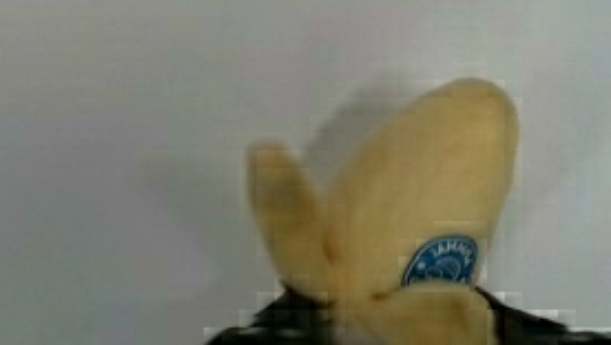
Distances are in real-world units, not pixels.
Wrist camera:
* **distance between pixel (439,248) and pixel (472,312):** 18 mm
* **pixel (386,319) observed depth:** 154 mm
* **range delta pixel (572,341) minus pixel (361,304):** -21 mm
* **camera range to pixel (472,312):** 154 mm
